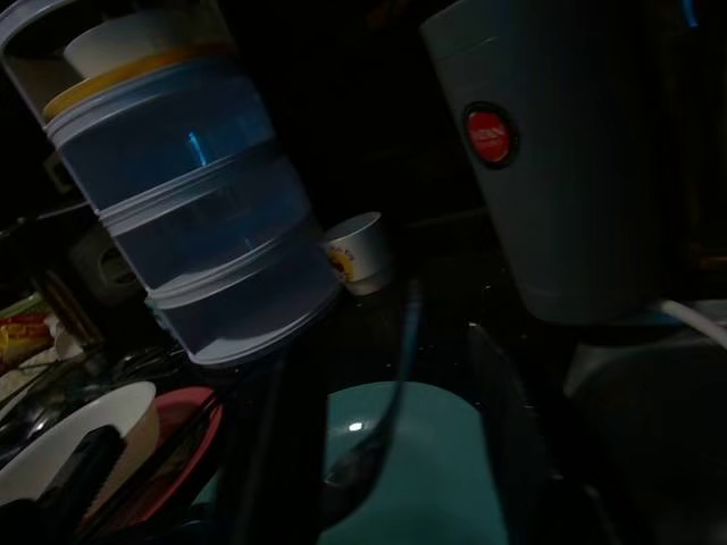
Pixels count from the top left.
<question>camera to pixel (571,285) distance pls</question>
<answer>Around 0.328 metres.</answer>
<question>camera to pixel (467,22) distance pls</question>
<answer>Around 0.277 metres.</answer>
<question>camera to pixel (608,276) distance pls</question>
<answer>Around 0.319 metres.</answer>
<question>camera to pixel (182,474) distance pls</question>
<answer>Around 0.357 metres.</answer>
